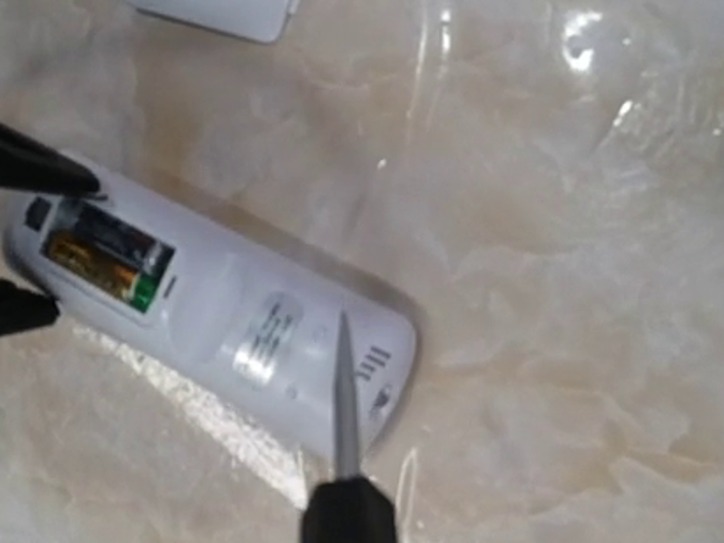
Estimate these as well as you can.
Q1. Which is the far one, point (225, 536) or point (631, 195)?
A1. Of point (225, 536) and point (631, 195), the one with the larger depth is point (225, 536).

Q2. Estimate how far from the lens point (278, 176) is.
A2. In camera coordinates, point (278, 176) has a depth of 10.6 in.

Q3. What's the distance from my viewpoint to point (180, 463)?
A3. Point (180, 463) lies at roughly 11.1 in from the camera.

